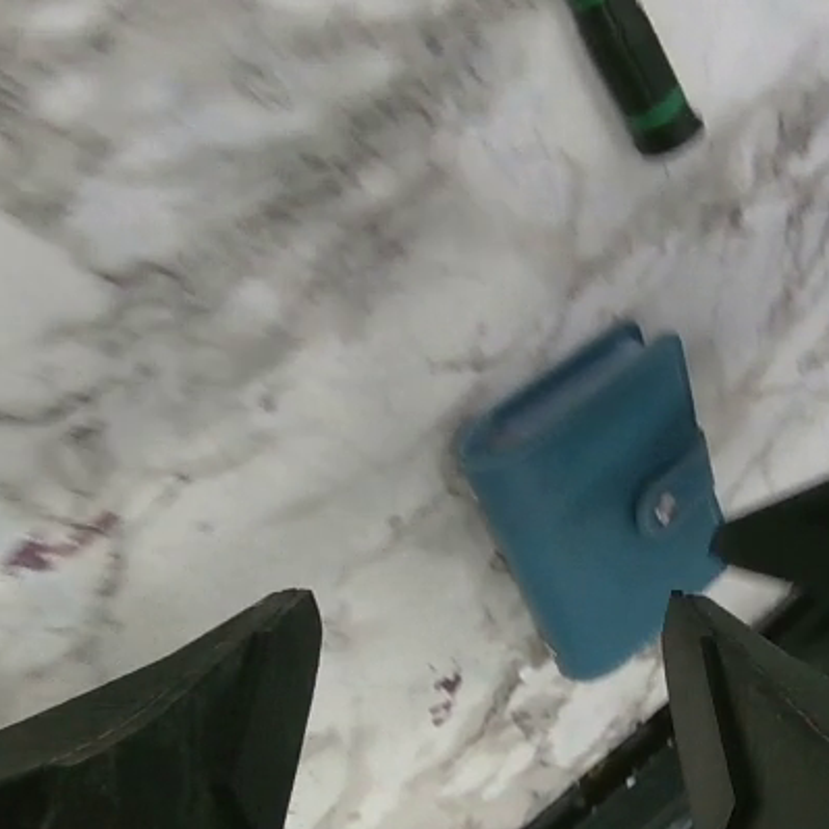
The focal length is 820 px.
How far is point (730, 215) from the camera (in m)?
0.27
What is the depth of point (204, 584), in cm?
20.8
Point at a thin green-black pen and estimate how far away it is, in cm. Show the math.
Position in the image: (618, 32)
Opposite edges: (606, 82), (663, 53)
Size in the image = √((663 − 606)² + (82 − 53)²) = 64 px
Physical size ≈ 1.6 cm
Depth = focal length × physical size ÷ size in the image = 820 × 1.6 ÷ 64 = 20.5 cm
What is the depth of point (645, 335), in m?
0.27
